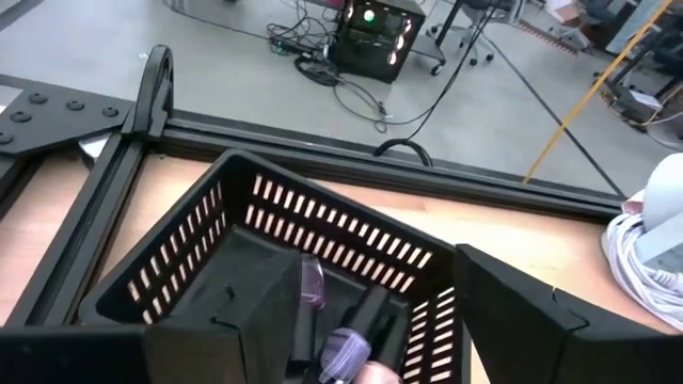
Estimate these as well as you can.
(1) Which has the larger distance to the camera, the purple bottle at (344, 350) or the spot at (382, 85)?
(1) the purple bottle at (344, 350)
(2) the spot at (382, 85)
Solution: 2
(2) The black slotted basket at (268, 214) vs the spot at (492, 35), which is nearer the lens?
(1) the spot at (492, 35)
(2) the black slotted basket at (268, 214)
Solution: 2
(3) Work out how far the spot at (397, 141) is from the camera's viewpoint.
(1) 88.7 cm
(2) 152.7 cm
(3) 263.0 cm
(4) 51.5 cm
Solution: 2
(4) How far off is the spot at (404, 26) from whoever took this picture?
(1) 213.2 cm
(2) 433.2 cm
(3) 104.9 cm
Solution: 1
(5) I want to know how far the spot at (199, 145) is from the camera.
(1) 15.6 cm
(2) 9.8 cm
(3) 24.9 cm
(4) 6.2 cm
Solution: 3
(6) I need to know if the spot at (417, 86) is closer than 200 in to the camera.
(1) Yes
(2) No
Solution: 1
